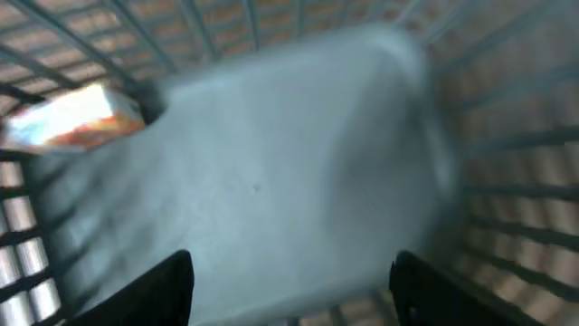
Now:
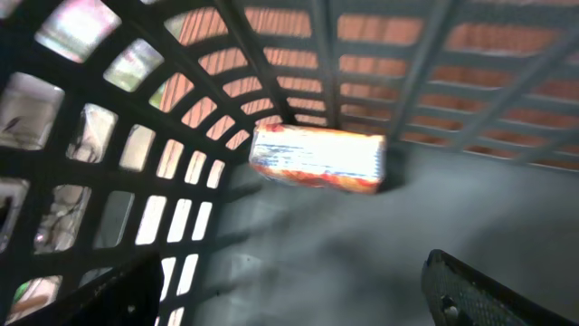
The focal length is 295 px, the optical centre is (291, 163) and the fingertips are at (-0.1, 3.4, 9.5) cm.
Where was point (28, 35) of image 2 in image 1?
out of view
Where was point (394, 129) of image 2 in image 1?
[120, 74]
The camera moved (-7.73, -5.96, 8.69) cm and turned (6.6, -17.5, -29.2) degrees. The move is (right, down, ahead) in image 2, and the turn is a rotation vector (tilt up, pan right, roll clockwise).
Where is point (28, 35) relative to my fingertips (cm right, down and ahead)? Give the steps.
Match in image 1: out of view, so can't triangulate
Estimated depth ≈ 8.1 cm
Right of the camera = (x - centre x) · depth / focal length = (28 - 291) · 8.1 / 295 = -7.2 cm
Down from the camera = (y - centre y) · depth / focal length = (35 - 163) · 8.1 / 295 = -3.5 cm
From the fingertips = (right, down, depth) - fingertips = (-7.2, -3.5, 8.1) - (-0.1, 3.4, 9.5) = (-7.1, -6.9, -1.4) cm
Between the fingers? no
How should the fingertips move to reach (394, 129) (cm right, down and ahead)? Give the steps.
Match in image 1: (120, 74)
Lens distortion: small
Corrected for the turn = (120, 74) rotated by (-6.6, 17.5, 29.2) degrees = (272, 74)
Shift in x = 272 - 394 = -122 px
Pixels from centre = 272 - 291 = -19 px
Depth = (focal length · move right - pixels from centre · move ahead) / shift = (295 · (-7.73) - (-19) · 8.69) / (-122) = (-2280.35 - (-165.11)) / (-122) = -2115.24 / (-122) = 17.3 cm
Right of the camera = (x - centre x) · depth / focal length = (394 - 291) · 17.3 / 295 = 6.0 cm
Down from the camera = (y - centre y) · depth / focal length = (129 - 163) · 17.3 / 295 = -2.0 cm
From the fingertips = (right, down, depth) - fingertips = (6.0, -2.0, 17.3) - (-0.1, 3.4, 9.5) = (6.1, -5.4, 7.8) cm
Between the fingers? no
